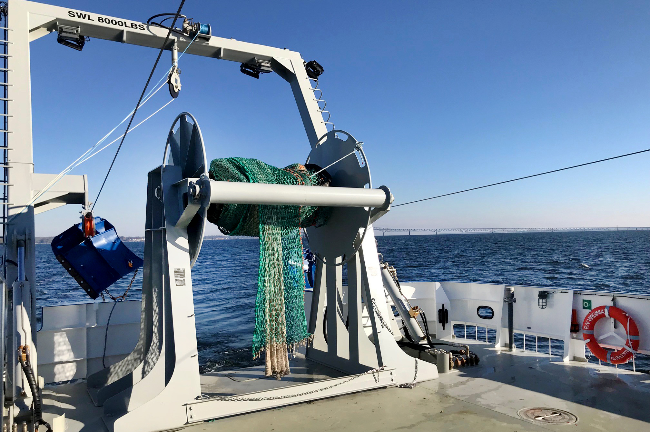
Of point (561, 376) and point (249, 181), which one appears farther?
point (561, 376)

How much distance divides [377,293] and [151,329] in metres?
3.01

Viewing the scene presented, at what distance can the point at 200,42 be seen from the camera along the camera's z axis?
7.01 meters

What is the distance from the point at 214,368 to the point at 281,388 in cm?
532

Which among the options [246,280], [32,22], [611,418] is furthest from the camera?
[246,280]

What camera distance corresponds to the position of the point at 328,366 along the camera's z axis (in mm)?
7137

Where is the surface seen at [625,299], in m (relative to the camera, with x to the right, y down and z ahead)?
(4.49, 1.25, 6.86)

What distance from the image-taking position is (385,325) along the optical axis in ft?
20.6

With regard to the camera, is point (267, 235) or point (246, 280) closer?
point (267, 235)

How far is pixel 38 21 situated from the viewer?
19.9ft

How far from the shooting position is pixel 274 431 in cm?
476

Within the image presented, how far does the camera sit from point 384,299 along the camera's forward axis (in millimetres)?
6465

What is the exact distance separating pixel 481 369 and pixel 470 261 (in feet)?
168

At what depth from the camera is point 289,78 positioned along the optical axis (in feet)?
26.5

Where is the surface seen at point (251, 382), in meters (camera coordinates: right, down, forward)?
(-1.06, 2.38, 6.57)

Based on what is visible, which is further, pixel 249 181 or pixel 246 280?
pixel 246 280

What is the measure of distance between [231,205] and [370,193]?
1.76 metres

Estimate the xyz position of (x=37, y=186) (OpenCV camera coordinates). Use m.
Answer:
(-3.62, -0.37, 5.78)

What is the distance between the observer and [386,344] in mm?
6176

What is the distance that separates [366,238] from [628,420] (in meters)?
3.65

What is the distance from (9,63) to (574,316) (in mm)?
8946

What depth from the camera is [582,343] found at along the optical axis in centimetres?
729

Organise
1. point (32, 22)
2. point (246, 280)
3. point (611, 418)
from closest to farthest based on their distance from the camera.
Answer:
point (611, 418)
point (32, 22)
point (246, 280)
